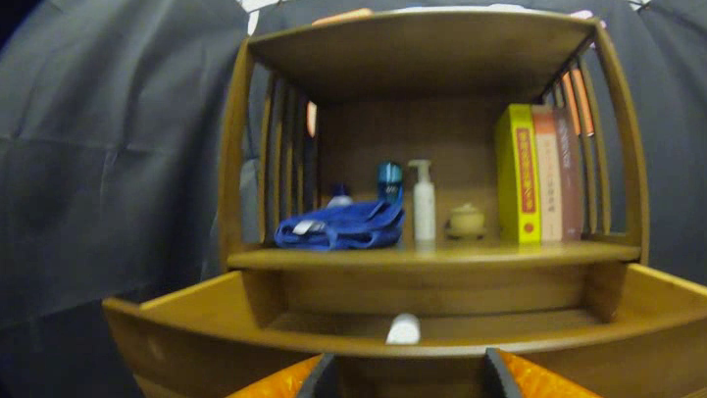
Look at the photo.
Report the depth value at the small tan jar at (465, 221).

around 61.3 cm

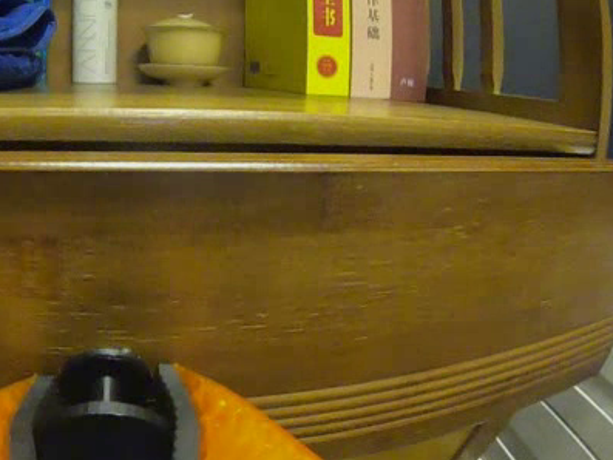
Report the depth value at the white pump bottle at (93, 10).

around 42.5 cm

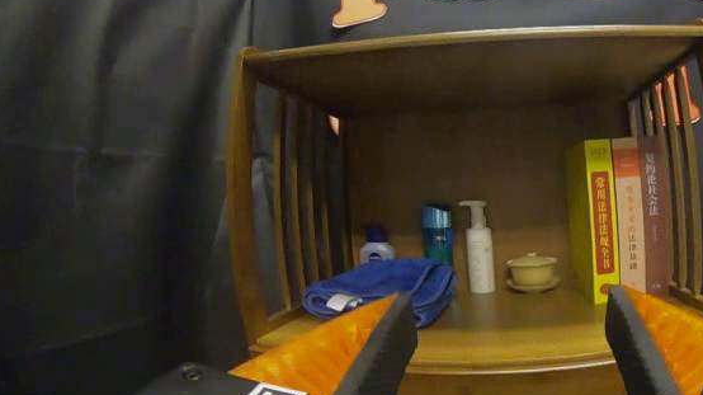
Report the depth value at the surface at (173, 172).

around 104.4 cm

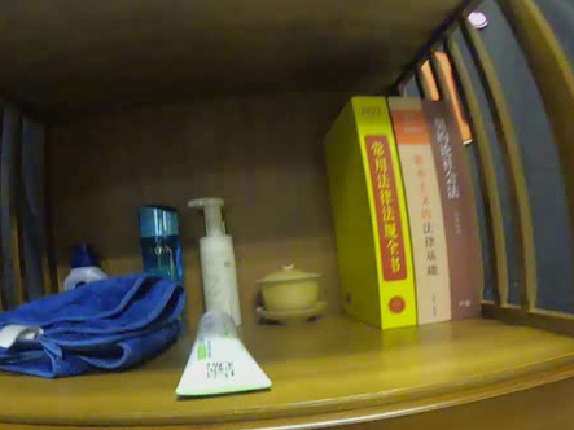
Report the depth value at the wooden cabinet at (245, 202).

around 54.8 cm

